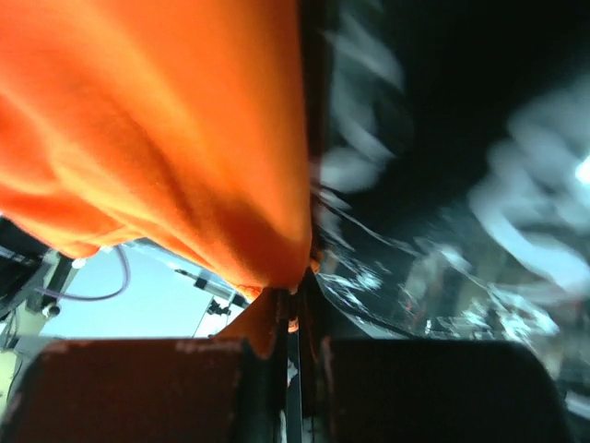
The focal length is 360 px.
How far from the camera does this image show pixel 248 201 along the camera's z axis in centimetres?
9.2

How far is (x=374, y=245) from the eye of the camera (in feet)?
0.32

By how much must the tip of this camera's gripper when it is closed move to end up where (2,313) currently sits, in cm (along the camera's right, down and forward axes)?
(-33.0, 7.9, 25.0)

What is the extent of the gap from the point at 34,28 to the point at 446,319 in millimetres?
154

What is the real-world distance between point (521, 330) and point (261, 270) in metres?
0.09

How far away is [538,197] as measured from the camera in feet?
0.16

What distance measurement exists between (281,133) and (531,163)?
4.0cm

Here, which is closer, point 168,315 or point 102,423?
point 102,423

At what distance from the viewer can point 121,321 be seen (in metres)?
2.25

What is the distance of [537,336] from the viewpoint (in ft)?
0.36

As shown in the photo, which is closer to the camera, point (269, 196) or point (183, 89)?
point (183, 89)

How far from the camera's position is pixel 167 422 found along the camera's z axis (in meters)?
0.03

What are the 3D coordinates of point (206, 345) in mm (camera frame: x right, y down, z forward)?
(-9, 12, 37)

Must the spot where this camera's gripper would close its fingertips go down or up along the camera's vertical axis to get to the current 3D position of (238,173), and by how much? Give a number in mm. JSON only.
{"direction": "up", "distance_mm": 31}

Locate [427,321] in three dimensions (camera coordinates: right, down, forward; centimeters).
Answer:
(6.0, 4.5, 16.7)

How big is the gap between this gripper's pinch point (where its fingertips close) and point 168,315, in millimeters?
2391

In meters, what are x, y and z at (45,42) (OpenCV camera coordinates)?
(-0.050, -0.036, 0.070)

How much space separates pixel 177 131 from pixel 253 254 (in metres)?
0.04

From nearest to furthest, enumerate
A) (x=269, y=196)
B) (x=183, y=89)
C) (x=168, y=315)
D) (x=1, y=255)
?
(x=183, y=89)
(x=269, y=196)
(x=1, y=255)
(x=168, y=315)

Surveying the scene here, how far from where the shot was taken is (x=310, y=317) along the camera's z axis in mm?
89

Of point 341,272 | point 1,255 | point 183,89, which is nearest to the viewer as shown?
point 183,89

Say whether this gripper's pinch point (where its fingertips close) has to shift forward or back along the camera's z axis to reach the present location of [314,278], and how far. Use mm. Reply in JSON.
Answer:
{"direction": "back", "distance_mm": 29}

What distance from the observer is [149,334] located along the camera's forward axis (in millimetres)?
2254

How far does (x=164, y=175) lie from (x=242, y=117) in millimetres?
38

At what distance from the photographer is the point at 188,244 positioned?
4.49 inches
